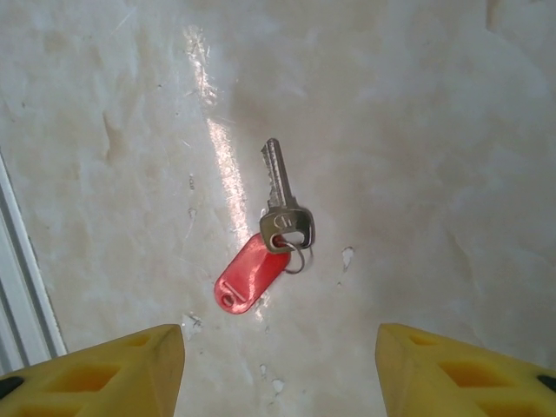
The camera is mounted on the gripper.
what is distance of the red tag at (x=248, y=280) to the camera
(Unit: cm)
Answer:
17.0 centimetres
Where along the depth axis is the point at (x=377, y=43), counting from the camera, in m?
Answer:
0.138 metres
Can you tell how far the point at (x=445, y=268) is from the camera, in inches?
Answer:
5.7 inches
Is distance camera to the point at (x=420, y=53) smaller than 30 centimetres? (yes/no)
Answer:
yes
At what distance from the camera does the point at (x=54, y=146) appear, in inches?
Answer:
7.7 inches
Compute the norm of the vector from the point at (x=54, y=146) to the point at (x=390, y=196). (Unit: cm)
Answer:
18.8 centimetres
